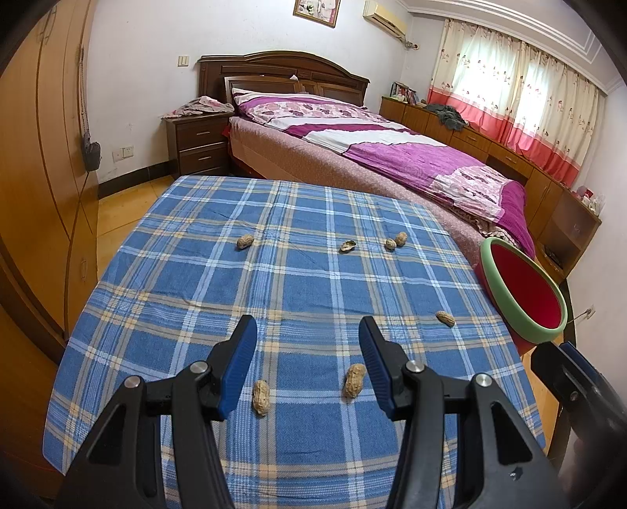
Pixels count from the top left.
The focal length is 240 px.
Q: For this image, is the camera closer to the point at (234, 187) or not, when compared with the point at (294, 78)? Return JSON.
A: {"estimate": true}
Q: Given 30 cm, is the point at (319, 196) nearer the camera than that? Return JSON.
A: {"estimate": false}
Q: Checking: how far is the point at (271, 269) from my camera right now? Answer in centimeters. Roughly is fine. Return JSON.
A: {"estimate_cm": 29}
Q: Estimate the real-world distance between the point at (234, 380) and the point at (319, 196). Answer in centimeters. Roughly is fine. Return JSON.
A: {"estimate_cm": 42}
